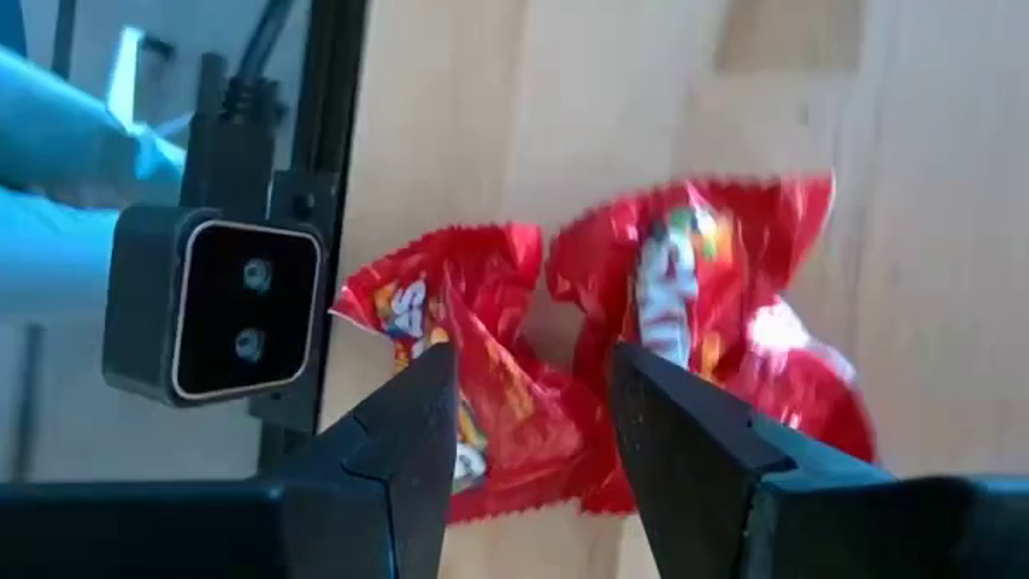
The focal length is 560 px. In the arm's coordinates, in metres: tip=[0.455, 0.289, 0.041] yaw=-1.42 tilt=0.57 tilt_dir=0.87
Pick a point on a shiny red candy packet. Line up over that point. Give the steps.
Shiny red candy packet: at (445, 293)
Going straight down, the gripper lands at: (577, 351)
Gap right in the picture ~ -0.029 m
Gap up in the picture ~ 0.014 m
Picture right, in the arm's axes = (cos(yaw), sin(yaw)) = (cos(-1.42), sin(-1.42)) = (0.150, -0.989)
Picture up, in the arm's axes = (-sin(yaw), cos(yaw)) = (0.989, 0.150)
Move = gap right * picture right + gap up * picture up = -0.029 * (0.150, -0.989) + 0.014 * (0.989, 0.150) = (0.009, 0.031) m
New position = tip + move = (0.455, 0.289) + (0.009, 0.031) = (0.464, 0.320) m
Length of the move = sqrt(0.009**2 + 0.031**2) = 0.032 m
Lined up before the move (within 0.02 m)? 0.032 >= 0.02, so no
